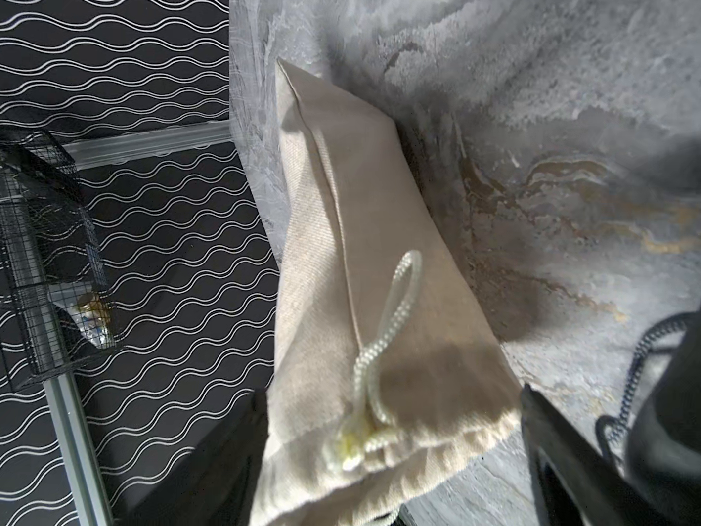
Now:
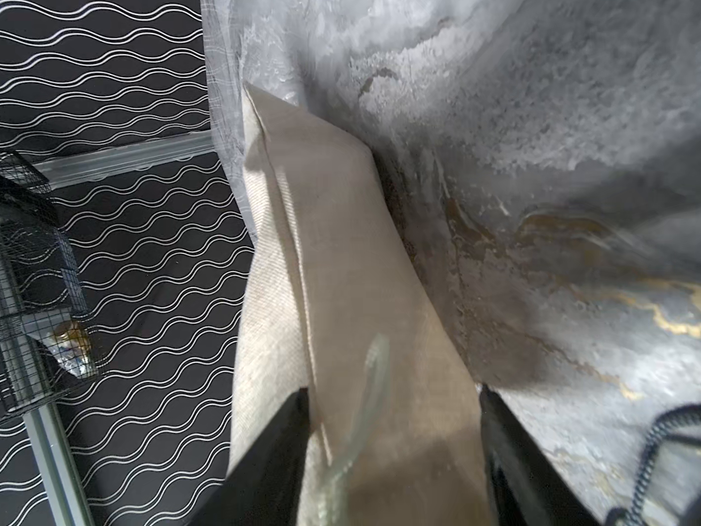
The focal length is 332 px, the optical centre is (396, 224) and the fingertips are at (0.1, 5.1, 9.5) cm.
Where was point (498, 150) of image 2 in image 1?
[512, 108]
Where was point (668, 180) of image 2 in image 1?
[654, 118]
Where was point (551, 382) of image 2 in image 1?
[553, 319]
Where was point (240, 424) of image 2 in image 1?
[283, 349]
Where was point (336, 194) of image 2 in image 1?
[365, 151]
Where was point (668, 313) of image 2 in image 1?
[653, 236]
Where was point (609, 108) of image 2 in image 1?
[607, 61]
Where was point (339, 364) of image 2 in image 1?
[370, 280]
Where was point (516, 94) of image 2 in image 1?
[529, 56]
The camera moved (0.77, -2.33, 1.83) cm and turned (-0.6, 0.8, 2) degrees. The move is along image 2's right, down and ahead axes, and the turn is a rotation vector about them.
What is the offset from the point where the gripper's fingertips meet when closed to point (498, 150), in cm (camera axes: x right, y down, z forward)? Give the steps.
In image 1: (512, 108)
Lens distortion: small
With the camera's turn undone = (512, 108) rotated by (0.6, -0.8, -2) degrees = (503, 101)
Shift in y = 101 - 150 = -49 px
Pixels from centre = 101 - 224 = -123 px
Depth = (focal length * move down - pixels from centre * move ahead) / shift = (332 * (-2.33) - (-123) * 1.83) / (-49) = (-773.56 - (-225.09)) / (-49) = -548.47 / (-49) = 11.2 cm
Right of the camera: about 3.5 cm
Down from the camera: about -2.3 cm
From the fingertips = (right, down, depth) - fingertips = (3.5, -2.3, 11.2) - (0.1, 5.1, 9.5) = (3.4, -7.4, 1.7) cm
Is that point where the fingertips would close? no
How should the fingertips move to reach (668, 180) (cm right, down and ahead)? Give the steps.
In image 1: (654, 118)
Lens distortion: small
With the camera's turn undone = (654, 118) rotated by (0.6, -0.8, -2) degrees = (644, 106)
Shift in y = 106 - 180 = -74 px
Pixels from centre = 106 - 224 = -118 px
Depth = (focal length * move down - pixels from centre * move ahead) / shift = (332 * (-2.33) - (-118) * 1.83) / (-74) = (-773.56 - (-215.94)) / (-74) = -557.62 / (-74) = 7.5 cm
Right of the camera = (x - centre x) * depth / focal length = (668 - 396) * 7.5 / 332 = 6.1 cm
Down from the camera = (y - centre y) * depth / focal length = (180 - 224) * 7.5 / 332 = -1.0 cm
From the fingertips = (right, down, depth) - fingertips = (6.1, -1.0, 7.5) - (0.1, 5.1, 9.5) = (6.0, -6.1, -2.0) cm
Is that point where the fingertips would close? no
